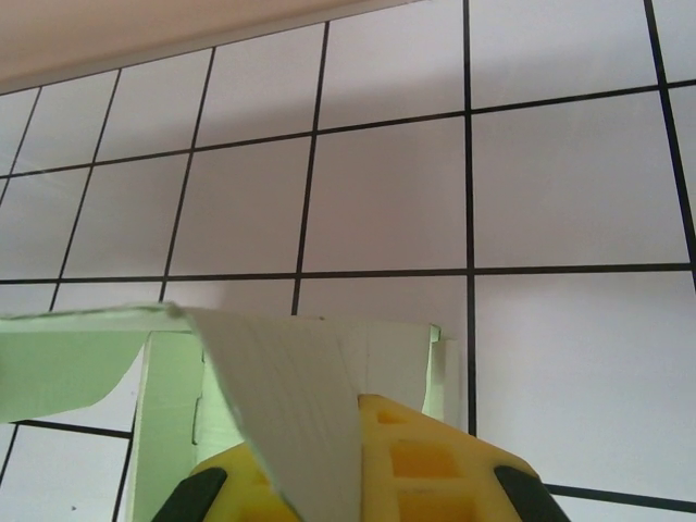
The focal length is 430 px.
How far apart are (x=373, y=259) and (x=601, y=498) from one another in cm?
15.3

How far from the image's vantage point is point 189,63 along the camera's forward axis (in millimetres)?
355

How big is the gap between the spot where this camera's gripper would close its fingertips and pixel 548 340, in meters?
0.146

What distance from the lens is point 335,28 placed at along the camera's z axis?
1.029 feet

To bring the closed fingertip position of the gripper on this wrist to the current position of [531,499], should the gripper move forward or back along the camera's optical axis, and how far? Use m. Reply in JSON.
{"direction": "back", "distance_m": 0.038}

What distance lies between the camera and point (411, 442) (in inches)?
2.84

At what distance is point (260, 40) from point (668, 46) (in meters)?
0.270

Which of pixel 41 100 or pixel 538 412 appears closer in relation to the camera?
pixel 538 412

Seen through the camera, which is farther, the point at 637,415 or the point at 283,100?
the point at 283,100

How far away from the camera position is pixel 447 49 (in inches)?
10.88

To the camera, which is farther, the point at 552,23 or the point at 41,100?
the point at 41,100

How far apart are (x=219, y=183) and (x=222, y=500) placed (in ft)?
0.892

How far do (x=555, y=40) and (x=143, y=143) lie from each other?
11.95 inches

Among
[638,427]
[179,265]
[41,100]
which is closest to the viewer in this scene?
[638,427]

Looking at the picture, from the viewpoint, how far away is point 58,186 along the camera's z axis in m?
0.359

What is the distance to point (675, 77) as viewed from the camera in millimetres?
224

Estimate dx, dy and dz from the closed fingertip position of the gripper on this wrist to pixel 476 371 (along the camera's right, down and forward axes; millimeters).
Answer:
(61, 18, 117)

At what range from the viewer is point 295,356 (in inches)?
2.60

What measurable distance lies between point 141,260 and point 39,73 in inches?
10.99

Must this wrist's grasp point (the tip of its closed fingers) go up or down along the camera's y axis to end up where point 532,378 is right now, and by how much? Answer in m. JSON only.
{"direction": "down", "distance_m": 0.019}

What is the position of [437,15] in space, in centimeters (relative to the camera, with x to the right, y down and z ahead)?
(6.1, -16.9, 28.8)

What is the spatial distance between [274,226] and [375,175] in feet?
0.236

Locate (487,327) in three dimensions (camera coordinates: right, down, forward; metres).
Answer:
(0.070, 0.031, 0.215)

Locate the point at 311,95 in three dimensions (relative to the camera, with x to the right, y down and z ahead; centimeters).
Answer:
(-2.5, -12.0, 30.1)

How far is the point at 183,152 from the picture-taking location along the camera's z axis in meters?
0.324

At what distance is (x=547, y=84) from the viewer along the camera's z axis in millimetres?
246

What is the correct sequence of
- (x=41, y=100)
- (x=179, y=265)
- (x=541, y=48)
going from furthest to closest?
(x=41, y=100) → (x=179, y=265) → (x=541, y=48)
